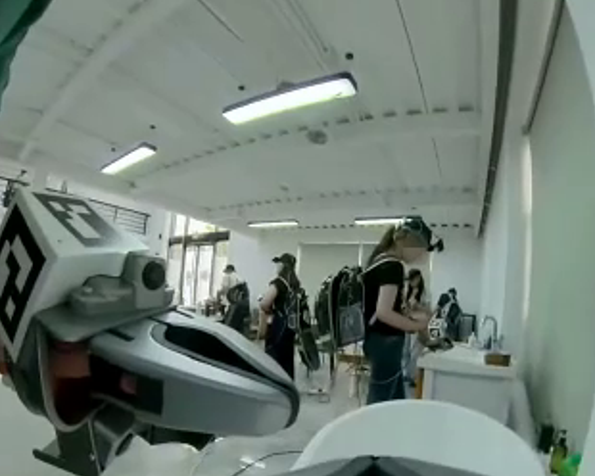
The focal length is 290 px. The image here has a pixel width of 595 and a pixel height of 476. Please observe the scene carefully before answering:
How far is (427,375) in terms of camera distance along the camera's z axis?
1.115m

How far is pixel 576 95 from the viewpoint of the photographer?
777 mm

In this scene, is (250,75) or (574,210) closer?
(574,210)

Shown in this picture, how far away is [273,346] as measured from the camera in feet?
7.773

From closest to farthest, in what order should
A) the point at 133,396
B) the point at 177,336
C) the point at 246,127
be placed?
1. the point at 133,396
2. the point at 177,336
3. the point at 246,127

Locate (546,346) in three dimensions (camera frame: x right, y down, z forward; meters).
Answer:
(1.123, 0.455, 0.949)

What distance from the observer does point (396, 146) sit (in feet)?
8.495

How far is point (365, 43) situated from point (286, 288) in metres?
1.860

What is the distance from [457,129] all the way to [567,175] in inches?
48.81

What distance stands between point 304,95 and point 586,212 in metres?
1.665

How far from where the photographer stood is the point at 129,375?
12.9 centimetres

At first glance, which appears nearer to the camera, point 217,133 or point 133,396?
point 133,396

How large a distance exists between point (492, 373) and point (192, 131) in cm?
308.2

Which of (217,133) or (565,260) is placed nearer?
(565,260)

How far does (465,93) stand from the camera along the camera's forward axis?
6.018 ft

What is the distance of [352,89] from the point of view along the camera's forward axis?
174.6 centimetres

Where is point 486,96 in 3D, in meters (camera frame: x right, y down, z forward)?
(1.134, -0.983, 1.609)

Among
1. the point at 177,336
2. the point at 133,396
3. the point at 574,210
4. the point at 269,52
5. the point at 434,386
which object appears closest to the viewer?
the point at 133,396

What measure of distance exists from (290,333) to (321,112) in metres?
1.835

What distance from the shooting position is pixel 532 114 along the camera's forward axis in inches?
54.55

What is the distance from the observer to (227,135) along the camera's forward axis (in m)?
2.910

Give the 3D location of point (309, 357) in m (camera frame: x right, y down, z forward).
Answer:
(0.079, 1.061, 2.481)

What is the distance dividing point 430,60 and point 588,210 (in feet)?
4.692
